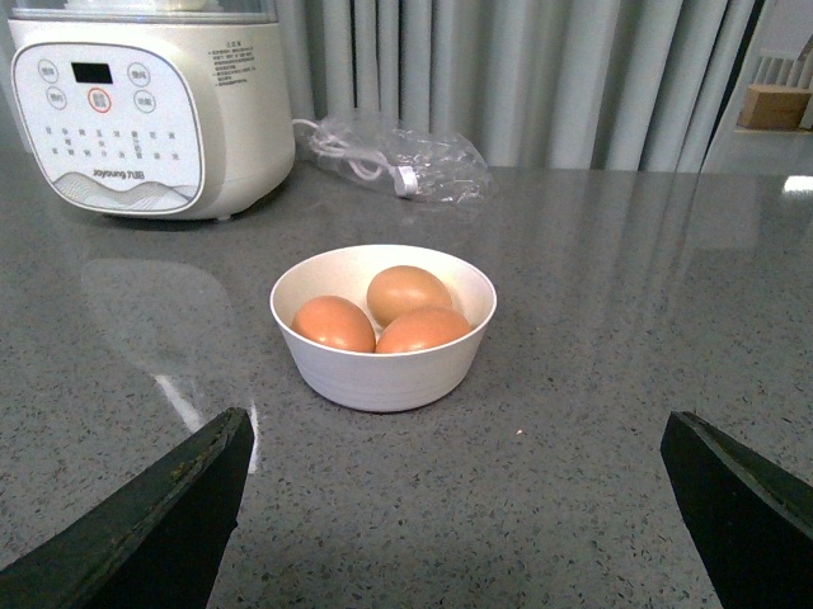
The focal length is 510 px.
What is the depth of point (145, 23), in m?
0.37
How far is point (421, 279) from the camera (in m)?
0.29
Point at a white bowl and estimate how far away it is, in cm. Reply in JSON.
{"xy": [362, 381], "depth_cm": 23.3}
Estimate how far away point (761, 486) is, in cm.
7.6
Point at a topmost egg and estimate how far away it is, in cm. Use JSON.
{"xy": [402, 288], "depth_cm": 28.8}
